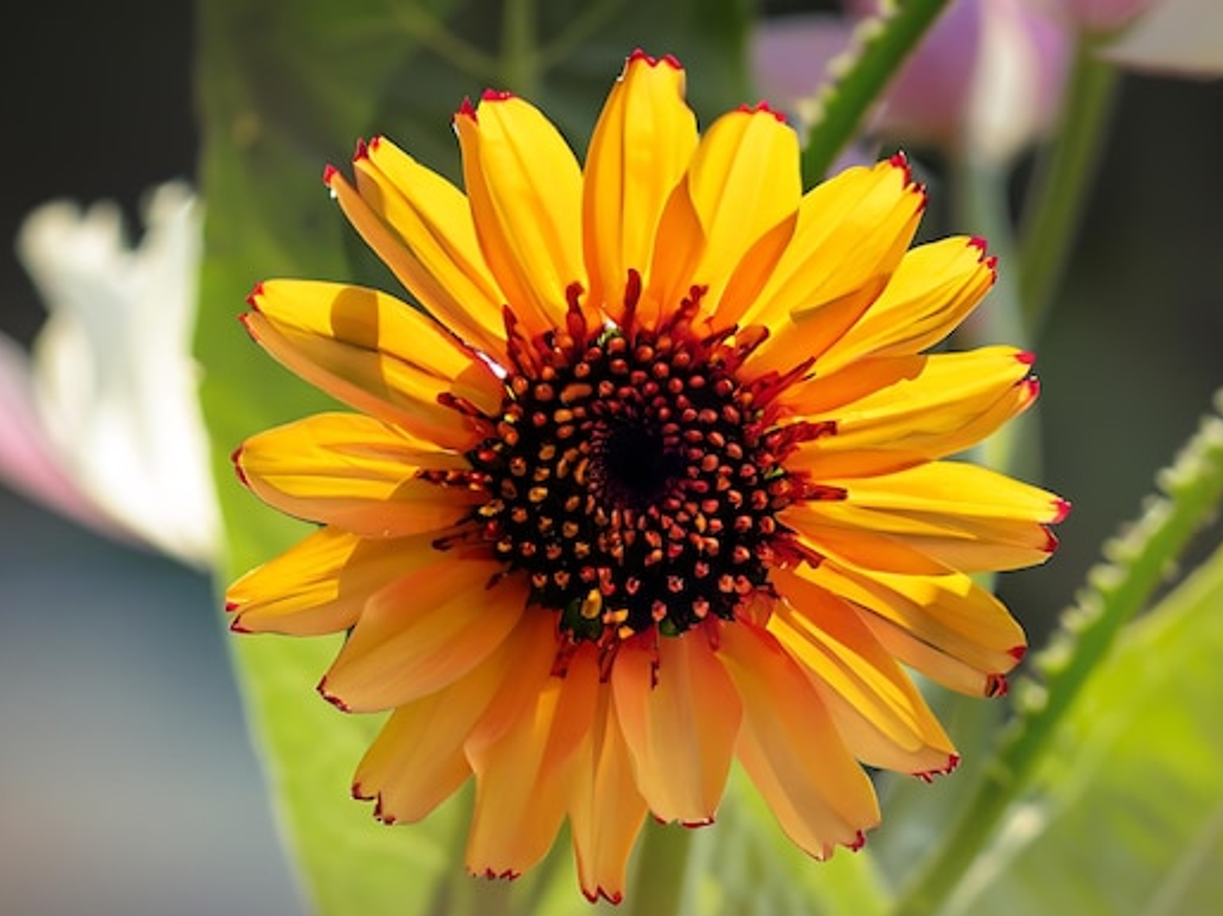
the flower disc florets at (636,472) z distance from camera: 30.6cm.
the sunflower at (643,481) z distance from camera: 30.6cm.
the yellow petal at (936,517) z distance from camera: 29.6cm.
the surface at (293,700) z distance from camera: 39.5cm.
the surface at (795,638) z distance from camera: 30.1cm.
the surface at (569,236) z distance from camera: 29.2cm.
